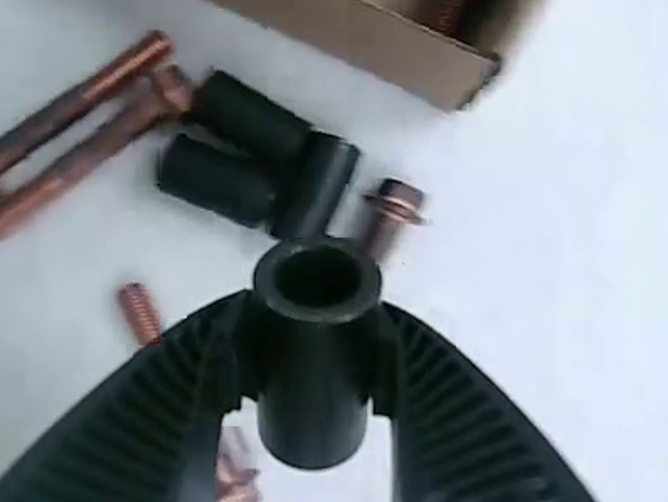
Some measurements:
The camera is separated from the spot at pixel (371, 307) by 12.1 centimeters.
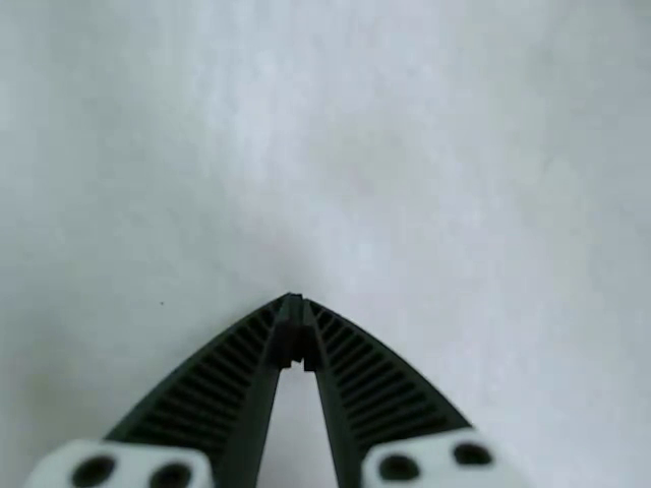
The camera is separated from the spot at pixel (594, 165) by 12.2 centimeters.
